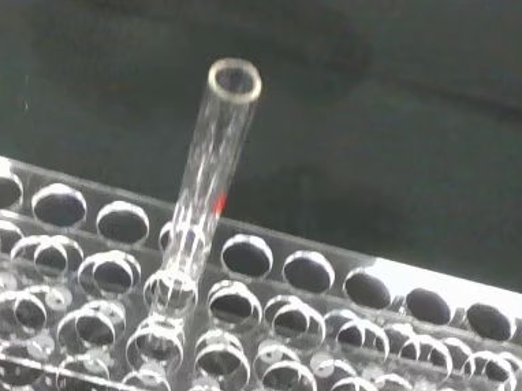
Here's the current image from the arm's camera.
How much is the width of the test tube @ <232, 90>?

Approximately 1.5 centimetres.

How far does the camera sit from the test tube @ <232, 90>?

Around 24.9 centimetres.

